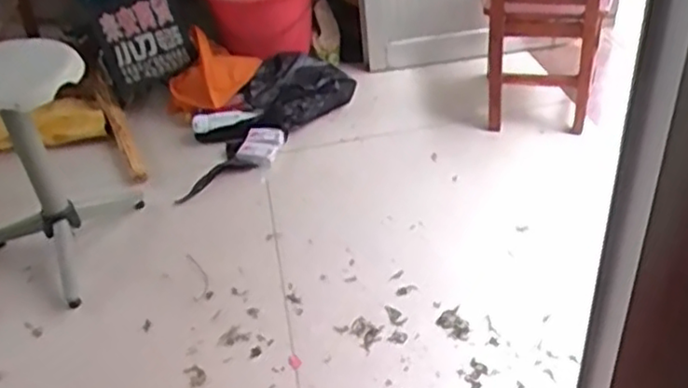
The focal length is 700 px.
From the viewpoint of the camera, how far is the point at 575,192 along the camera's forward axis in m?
1.54

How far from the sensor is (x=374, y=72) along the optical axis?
206.2 cm

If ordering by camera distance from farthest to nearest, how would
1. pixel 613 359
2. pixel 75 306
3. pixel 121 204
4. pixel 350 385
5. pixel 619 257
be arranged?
pixel 121 204, pixel 75 306, pixel 350 385, pixel 613 359, pixel 619 257

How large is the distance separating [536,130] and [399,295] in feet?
2.26

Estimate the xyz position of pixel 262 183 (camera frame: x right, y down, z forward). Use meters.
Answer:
(-0.197, -0.026, 1.698)

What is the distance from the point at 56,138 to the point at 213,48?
0.52 m

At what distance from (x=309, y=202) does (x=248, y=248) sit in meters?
0.21

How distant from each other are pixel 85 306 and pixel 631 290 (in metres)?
1.01

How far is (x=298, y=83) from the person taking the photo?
193.6 centimetres

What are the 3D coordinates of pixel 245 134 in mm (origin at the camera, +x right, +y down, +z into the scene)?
(-250, -150, 1780)

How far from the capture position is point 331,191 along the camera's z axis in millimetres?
1639

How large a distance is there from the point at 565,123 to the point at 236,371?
1068 millimetres

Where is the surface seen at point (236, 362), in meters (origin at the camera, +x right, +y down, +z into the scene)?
(-0.190, 0.296, 1.236)

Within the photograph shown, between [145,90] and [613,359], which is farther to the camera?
[145,90]

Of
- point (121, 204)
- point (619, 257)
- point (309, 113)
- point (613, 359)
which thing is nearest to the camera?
point (619, 257)

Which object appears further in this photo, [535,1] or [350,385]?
[535,1]

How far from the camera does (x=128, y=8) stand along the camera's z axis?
6.547ft

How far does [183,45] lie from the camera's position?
80.46 inches

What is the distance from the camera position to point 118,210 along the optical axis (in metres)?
1.57

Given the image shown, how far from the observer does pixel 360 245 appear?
1.46m

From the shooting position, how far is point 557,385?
1142 millimetres

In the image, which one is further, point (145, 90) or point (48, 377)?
point (145, 90)

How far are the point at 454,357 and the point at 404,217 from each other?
0.39 meters
